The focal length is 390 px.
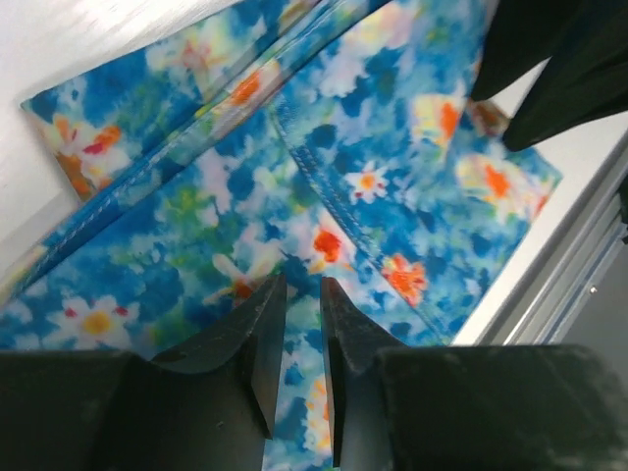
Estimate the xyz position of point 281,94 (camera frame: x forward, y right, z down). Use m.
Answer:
(0.134, -0.013, -0.051)

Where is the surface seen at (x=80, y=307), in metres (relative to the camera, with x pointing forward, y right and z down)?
(0.119, -0.074, 0.021)

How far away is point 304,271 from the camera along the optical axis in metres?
0.155

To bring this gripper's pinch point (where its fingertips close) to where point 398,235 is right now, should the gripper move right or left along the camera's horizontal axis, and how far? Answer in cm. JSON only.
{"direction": "right", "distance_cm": 4.2}

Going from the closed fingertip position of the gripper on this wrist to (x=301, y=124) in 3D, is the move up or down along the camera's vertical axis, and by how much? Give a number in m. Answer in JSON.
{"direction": "up", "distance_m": 0.059}

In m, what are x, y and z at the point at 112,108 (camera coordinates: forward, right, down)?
(0.111, -0.060, -0.039)

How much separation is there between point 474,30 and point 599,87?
55mm

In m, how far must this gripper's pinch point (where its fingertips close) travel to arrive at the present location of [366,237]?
0.035

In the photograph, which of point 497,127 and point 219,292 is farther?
point 497,127

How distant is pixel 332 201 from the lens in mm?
153

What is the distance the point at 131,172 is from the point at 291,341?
88 millimetres

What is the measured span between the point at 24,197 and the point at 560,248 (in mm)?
354

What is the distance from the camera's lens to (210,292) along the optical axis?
0.456ft

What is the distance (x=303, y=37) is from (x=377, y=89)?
3.4cm

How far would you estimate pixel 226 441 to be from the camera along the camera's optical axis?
0.272 ft

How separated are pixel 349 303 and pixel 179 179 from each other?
0.224ft

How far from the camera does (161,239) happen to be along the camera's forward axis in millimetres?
127

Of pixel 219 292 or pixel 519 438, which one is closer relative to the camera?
pixel 519 438

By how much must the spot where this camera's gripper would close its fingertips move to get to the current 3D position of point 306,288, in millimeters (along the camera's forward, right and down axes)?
(7, 2, 3)

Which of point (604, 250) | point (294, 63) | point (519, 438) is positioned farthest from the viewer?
point (604, 250)

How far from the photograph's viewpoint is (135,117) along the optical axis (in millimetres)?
115

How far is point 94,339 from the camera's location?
0.123 metres

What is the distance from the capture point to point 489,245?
7.61 inches

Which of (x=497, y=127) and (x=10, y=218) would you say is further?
(x=497, y=127)

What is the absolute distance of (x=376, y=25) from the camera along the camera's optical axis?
0.470 feet

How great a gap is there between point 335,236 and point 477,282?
0.085 metres

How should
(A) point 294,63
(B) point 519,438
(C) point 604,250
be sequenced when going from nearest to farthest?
(B) point 519,438 → (A) point 294,63 → (C) point 604,250
